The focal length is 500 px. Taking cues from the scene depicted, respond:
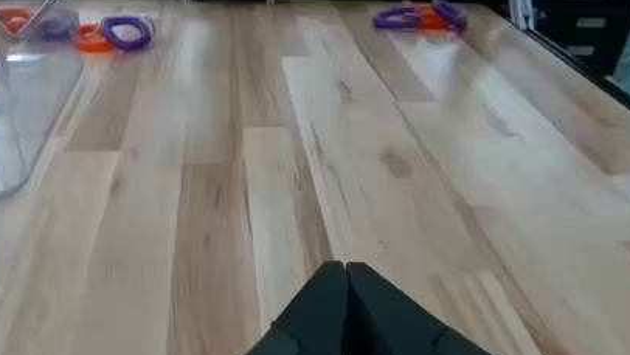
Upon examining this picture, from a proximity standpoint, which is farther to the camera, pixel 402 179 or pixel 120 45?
pixel 120 45

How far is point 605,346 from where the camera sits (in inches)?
9.53

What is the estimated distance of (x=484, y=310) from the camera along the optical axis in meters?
0.257

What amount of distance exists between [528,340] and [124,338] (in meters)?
0.193

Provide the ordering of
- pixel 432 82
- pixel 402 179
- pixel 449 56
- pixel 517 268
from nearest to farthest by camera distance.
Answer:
pixel 517 268 < pixel 402 179 < pixel 432 82 < pixel 449 56

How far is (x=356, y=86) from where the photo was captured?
18.64 inches

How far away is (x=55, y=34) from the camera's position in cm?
43.4

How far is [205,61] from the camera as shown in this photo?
498 mm

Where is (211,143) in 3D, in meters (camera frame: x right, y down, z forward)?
(-0.077, -0.025, 0.373)

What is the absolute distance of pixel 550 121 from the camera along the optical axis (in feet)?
1.438

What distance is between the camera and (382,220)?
1.023 ft

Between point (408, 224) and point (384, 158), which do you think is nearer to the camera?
point (408, 224)

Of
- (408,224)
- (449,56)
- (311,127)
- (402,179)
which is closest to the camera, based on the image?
(408,224)

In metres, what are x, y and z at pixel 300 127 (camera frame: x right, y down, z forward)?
(-0.012, -0.039, 0.400)

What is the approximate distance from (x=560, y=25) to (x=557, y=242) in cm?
56.4

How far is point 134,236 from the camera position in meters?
0.284

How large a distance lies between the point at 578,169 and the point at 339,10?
1.276 ft

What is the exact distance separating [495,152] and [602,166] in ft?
0.262

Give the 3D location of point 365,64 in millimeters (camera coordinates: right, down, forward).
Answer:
(51, -114, 518)

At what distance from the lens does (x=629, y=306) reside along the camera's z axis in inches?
10.46

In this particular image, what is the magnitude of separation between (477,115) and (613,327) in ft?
0.743

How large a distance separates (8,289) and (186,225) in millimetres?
97

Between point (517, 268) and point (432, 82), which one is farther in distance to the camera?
point (432, 82)
